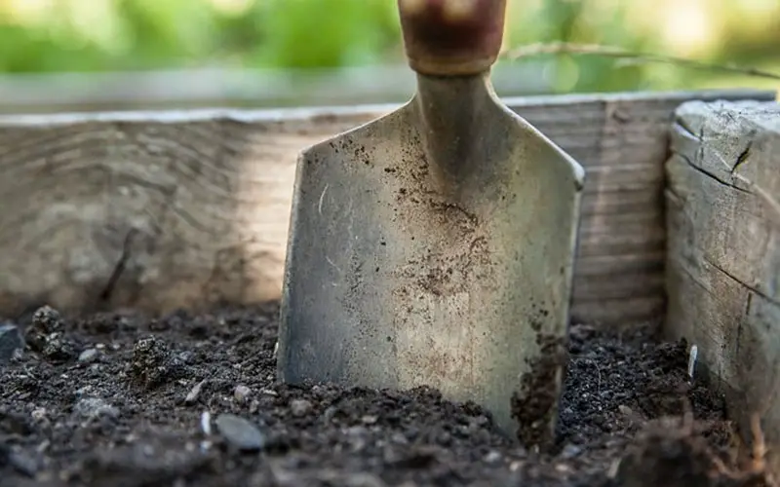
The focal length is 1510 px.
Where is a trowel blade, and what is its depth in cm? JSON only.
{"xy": [433, 266], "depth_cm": 44.7}
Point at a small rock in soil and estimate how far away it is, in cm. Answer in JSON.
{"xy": [240, 432], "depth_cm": 39.7}
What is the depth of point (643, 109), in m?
0.529
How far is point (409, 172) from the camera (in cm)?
44.9
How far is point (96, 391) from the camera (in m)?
0.452
